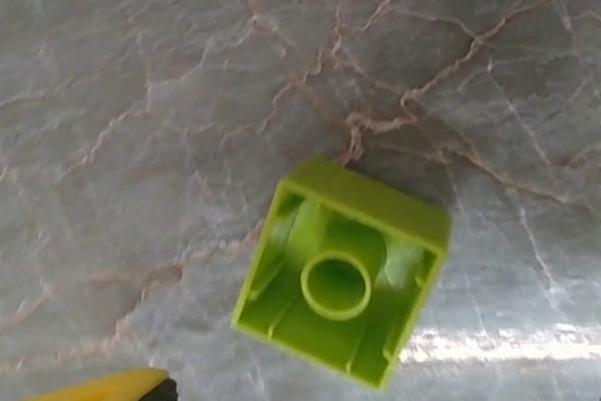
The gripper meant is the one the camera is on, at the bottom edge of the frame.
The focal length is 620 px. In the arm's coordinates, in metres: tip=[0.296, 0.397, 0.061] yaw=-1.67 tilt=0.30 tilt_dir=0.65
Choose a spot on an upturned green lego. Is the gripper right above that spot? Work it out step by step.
Upturned green lego: at (342, 295)
Where the gripper would land: (408, 335)
Offset right in the picture ≈ -0.013 m
Offset up in the picture ≈ 0.005 m
Picture right, in the arm's axes = (cos(yaw), sin(yaw)) = (cos(-1.67), sin(-1.67)) = (-0.099, -0.995)
Picture up, in the arm's axes = (-sin(yaw), cos(yaw)) = (0.995, -0.099)
Move = offset right · picture right + offset up · picture up = -0.013 · (-0.099, -0.995) + 0.005 · (0.995, -0.099) = (0.006, 0.012) m
New position = tip + move = (0.296, 0.397) + (0.006, 0.012) = (0.302, 0.409) m
Distance to move = √(0.006² + 0.012²) = 0.013 m
Lined up (within 0.02 m)? 0.013 < 0.02, so yes
